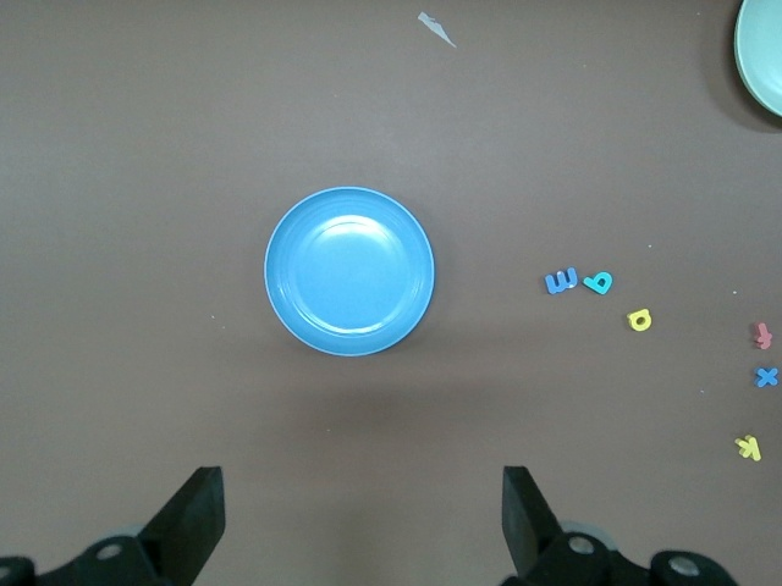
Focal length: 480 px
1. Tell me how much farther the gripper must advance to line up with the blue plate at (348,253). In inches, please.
16.0 inches
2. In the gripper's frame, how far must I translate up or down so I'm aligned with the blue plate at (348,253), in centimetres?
8.0 centimetres up
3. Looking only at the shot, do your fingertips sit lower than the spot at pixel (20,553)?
no
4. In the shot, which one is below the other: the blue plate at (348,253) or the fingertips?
the fingertips
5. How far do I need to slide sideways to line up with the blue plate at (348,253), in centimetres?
4.5 centimetres to the left
